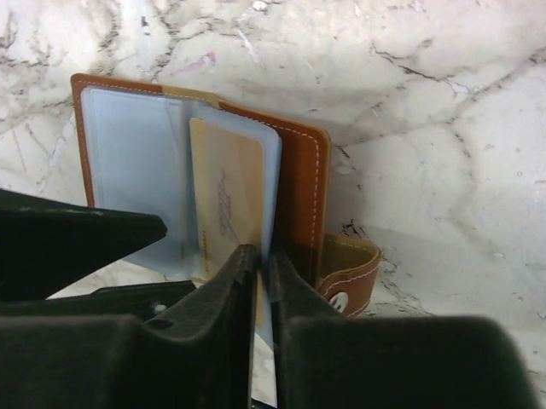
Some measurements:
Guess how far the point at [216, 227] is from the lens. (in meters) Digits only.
0.17
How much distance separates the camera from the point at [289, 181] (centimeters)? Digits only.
14
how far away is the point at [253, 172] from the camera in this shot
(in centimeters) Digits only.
14
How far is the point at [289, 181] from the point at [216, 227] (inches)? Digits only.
2
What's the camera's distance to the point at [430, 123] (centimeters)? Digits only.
13
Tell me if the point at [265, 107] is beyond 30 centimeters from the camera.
No
